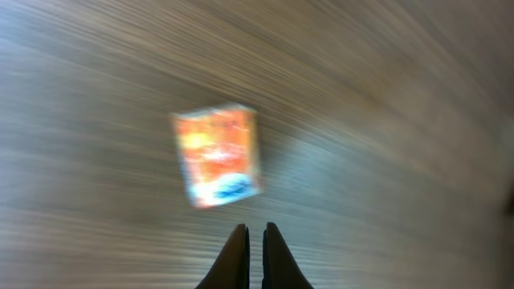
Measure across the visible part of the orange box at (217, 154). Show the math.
Physical span ≈ 7.0 cm
Opposite edges: (180, 162), (258, 147)
Apparent span = √((258 - 180)² + (162 - 147)²) = 79 px
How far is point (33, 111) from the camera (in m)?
0.16
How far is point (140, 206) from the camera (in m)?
0.21
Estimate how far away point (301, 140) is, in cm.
25.8
